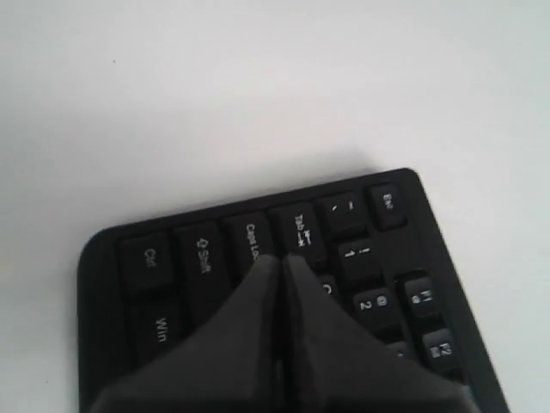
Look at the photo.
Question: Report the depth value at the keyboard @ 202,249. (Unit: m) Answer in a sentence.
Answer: In camera coordinates, the keyboard @ 202,249 has a depth of 0.156 m.

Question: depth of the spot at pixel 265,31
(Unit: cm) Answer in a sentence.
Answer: From the lens, the spot at pixel 265,31 is about 22.8 cm away.

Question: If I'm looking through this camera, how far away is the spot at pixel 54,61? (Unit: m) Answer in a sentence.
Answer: The spot at pixel 54,61 is at a depth of 0.201 m.

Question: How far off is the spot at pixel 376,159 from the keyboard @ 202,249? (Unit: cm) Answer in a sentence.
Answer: The actual distance between the keyboard @ 202,249 and the spot at pixel 376,159 is close to 9.9 cm.

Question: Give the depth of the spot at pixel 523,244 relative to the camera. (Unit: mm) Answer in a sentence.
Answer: Relative to the camera, the spot at pixel 523,244 sits at a depth of 203 mm.

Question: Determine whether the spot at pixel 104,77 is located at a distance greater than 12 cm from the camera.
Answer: yes

